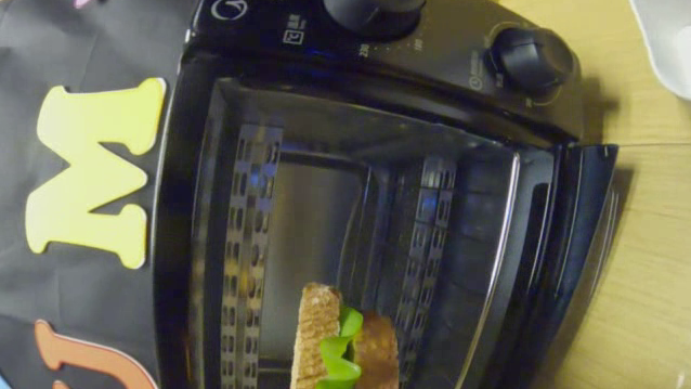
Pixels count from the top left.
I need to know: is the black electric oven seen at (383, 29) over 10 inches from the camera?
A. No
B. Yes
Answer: A.
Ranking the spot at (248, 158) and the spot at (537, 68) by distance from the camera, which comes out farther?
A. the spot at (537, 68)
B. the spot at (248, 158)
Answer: B.
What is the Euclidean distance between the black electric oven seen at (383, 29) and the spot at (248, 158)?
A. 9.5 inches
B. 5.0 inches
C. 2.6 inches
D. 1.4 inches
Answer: B.
